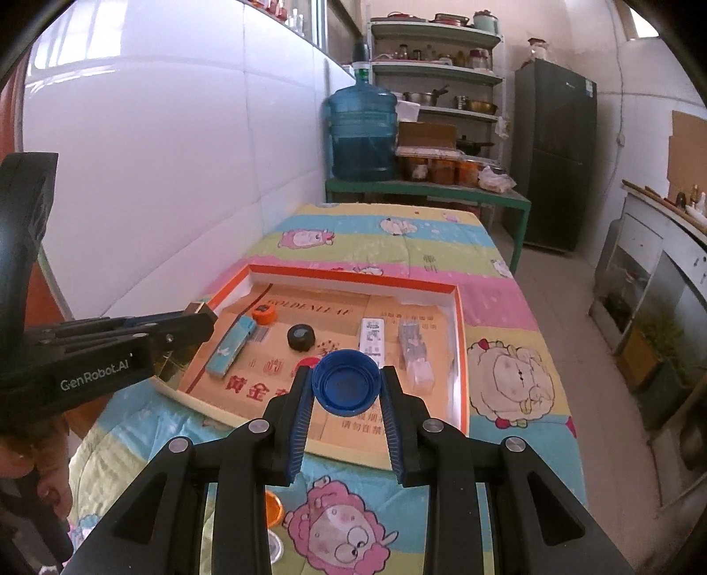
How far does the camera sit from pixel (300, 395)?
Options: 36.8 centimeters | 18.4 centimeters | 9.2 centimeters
9.2 centimeters
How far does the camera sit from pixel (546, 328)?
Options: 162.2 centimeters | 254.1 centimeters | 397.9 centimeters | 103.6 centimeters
103.6 centimeters
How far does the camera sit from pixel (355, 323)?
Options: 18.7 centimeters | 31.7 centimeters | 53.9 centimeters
31.7 centimeters
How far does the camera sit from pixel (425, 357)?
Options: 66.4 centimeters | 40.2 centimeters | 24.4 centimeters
24.4 centimeters
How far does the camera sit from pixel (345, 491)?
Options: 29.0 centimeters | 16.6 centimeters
16.6 centimeters
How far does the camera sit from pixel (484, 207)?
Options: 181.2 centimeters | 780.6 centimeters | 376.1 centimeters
181.2 centimeters
